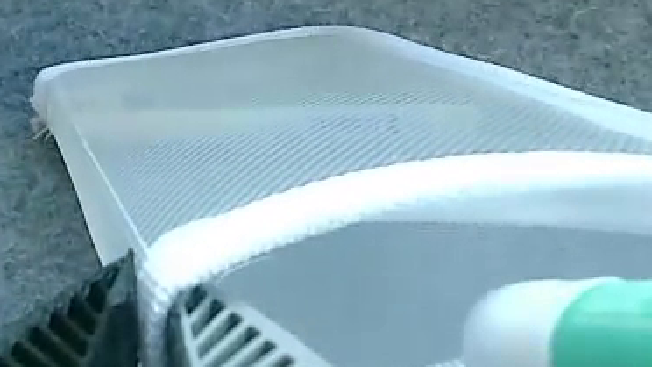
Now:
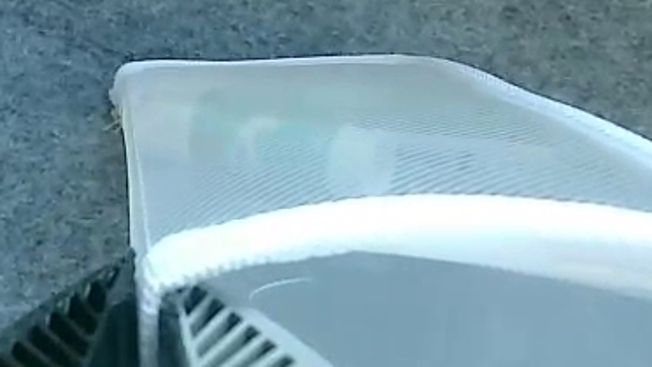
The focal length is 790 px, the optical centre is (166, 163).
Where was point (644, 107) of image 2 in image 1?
[499, 32]
